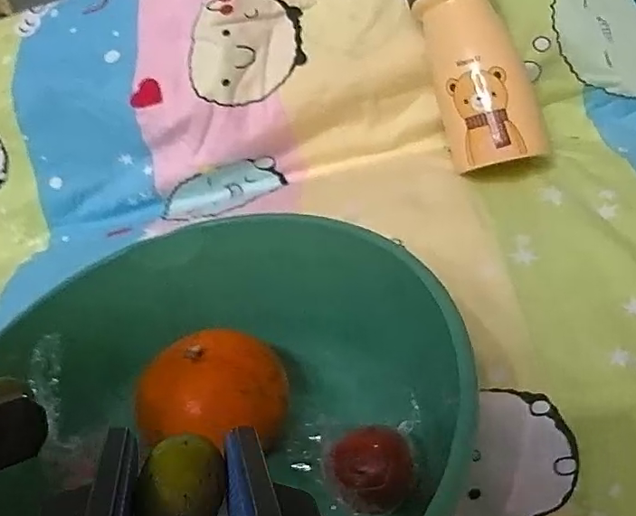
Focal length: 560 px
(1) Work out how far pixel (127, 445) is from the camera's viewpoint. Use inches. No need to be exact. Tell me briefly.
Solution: Around 4 inches.
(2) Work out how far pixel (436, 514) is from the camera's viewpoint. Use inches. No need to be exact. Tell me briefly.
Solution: Around 5 inches.
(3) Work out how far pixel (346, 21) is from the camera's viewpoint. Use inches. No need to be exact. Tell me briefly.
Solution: Around 16 inches.
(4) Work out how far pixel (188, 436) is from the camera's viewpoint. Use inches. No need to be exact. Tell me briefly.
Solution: Around 4 inches.
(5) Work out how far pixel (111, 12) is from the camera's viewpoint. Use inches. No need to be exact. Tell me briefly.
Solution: Around 17 inches.
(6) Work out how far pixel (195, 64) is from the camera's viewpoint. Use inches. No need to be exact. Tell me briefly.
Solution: Around 16 inches.
